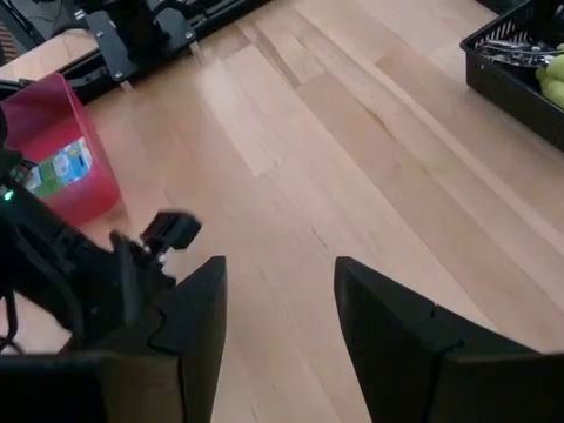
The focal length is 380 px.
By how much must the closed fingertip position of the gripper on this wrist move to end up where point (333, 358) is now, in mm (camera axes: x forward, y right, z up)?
(205, 40, -102)

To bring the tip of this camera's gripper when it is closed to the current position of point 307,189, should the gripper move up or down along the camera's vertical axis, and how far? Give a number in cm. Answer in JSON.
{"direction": "up", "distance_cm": 4.0}

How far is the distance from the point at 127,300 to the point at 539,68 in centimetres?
38.9

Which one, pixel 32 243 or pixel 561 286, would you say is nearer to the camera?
pixel 32 243

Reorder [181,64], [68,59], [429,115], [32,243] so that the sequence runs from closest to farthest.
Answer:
[32,243] < [429,115] < [181,64] < [68,59]

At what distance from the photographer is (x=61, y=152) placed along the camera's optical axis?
1.399 ft

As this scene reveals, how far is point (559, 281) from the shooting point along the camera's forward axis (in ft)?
1.040

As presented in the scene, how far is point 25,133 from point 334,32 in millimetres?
418

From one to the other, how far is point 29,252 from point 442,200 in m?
0.330

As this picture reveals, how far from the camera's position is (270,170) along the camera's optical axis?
0.407 metres

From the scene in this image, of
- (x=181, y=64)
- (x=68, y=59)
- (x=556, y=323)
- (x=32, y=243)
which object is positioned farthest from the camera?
(x=68, y=59)

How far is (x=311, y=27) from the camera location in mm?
497

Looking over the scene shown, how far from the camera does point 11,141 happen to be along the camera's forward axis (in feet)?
1.524

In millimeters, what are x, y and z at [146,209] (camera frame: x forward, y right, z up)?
(409, -150, 2)

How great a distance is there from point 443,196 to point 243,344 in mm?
226

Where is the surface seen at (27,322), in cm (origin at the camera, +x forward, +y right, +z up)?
(37.0, -26.2, -11.4)

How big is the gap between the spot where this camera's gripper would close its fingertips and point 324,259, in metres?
0.248

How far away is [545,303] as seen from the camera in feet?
1.020

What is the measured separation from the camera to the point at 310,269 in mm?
351

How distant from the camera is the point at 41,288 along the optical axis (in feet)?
0.660

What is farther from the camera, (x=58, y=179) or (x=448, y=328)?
(x=58, y=179)

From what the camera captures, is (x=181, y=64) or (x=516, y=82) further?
(x=181, y=64)

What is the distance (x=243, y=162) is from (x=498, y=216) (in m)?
0.248

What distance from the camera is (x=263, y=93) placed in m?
0.459

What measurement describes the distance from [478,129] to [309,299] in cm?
23.6

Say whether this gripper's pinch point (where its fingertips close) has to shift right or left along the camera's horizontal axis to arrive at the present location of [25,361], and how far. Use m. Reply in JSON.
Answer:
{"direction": "left", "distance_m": 0.025}

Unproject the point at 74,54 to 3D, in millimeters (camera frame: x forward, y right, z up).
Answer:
(558, -320, 242)
